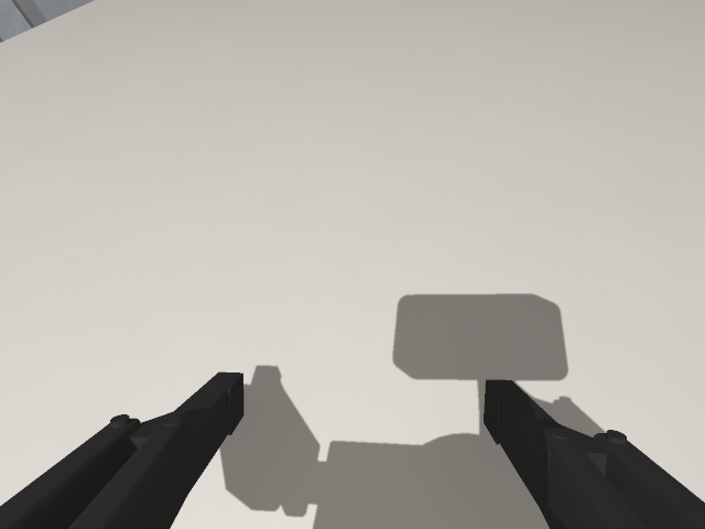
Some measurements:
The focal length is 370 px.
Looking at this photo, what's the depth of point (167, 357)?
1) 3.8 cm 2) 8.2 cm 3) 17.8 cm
3
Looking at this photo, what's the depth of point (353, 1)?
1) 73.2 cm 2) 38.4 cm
2
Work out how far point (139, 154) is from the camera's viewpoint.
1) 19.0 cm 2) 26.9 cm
2
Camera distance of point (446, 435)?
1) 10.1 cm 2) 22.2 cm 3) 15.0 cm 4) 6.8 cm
3
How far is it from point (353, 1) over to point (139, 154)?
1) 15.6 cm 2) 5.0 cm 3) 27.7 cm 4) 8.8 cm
3
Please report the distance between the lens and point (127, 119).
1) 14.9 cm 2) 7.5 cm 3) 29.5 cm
3
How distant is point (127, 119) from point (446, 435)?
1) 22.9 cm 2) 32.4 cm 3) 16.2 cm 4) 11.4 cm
2
